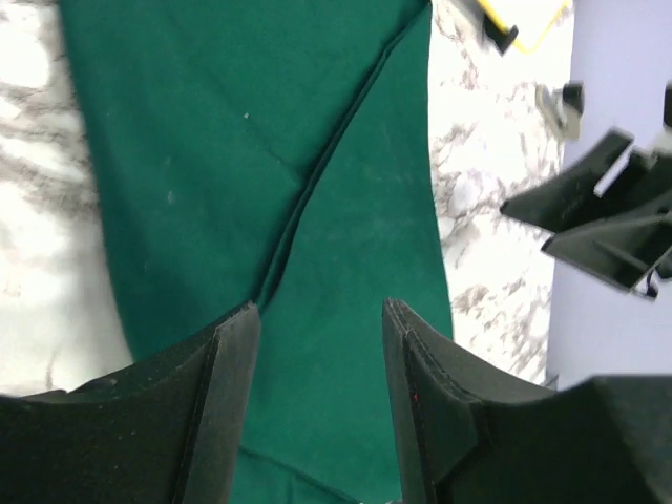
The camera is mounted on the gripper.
the surface at <118, 60> z distance from camera: 190 mm.
lens-to-surface at <403, 416> distance: 101 mm.
lens-to-surface at <417, 455> distance: 85 mm.
